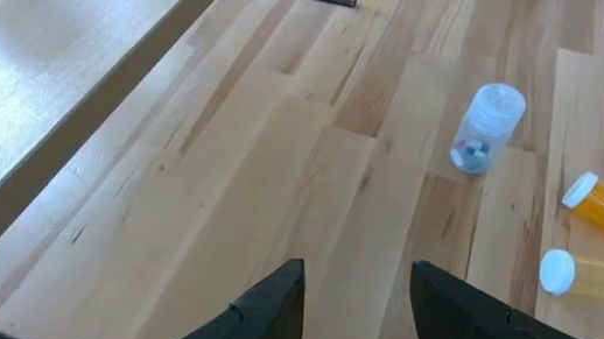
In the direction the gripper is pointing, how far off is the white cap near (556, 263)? Looks like 4.3in.
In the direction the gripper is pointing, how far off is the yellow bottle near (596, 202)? Looks like 5.7in.
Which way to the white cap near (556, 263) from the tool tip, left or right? The answer is right.
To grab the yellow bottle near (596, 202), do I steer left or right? Right for the yellow bottle near (596, 202).
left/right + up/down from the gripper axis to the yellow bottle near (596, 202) It's 6.7in to the right and 1.0in down.
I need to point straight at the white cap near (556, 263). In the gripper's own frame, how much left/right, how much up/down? The gripper should go 5.1in to the right and 2.1in down.
